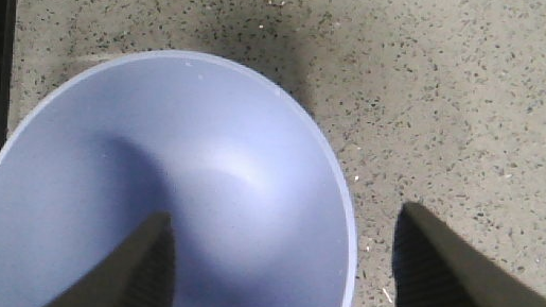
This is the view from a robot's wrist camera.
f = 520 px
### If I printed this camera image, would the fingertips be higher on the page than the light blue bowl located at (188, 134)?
no

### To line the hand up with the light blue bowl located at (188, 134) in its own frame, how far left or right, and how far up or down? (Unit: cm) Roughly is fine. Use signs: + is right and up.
(-5, -3)

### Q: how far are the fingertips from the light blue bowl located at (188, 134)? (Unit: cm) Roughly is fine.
15

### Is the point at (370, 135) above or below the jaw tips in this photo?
above

